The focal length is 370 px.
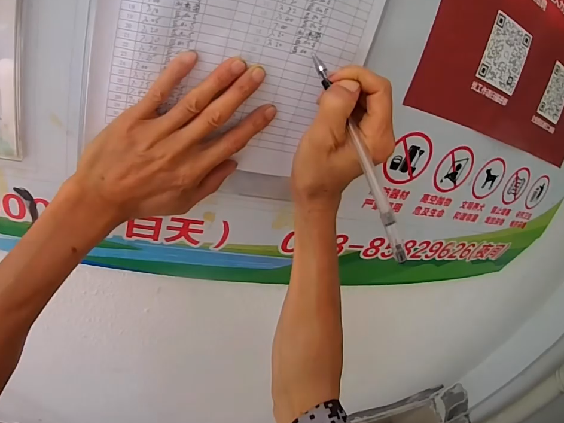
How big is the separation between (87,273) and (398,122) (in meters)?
0.38

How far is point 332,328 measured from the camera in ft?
1.13

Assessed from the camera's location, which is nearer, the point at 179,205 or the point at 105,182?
the point at 105,182

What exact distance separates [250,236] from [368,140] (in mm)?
183

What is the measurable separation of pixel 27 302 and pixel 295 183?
8.72 inches

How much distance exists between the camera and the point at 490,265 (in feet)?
2.00

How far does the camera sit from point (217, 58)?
245 millimetres

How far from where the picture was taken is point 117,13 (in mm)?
201

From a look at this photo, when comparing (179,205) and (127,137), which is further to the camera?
(179,205)

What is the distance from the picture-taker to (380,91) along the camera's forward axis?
239 mm

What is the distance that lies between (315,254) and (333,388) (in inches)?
6.15

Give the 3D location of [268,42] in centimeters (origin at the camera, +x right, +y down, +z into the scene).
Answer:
(-0.6, -12.2, 24.7)

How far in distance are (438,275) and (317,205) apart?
0.37 meters

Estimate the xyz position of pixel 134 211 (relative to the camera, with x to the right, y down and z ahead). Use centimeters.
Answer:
(-11.8, 0.1, 27.8)

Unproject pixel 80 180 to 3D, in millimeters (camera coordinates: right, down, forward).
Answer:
(-155, -22, 252)

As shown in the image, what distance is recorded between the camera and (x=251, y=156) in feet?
1.01

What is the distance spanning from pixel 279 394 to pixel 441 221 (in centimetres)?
29.3

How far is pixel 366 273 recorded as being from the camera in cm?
49.4

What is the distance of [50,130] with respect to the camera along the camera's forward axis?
249mm

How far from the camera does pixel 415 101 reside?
328 millimetres
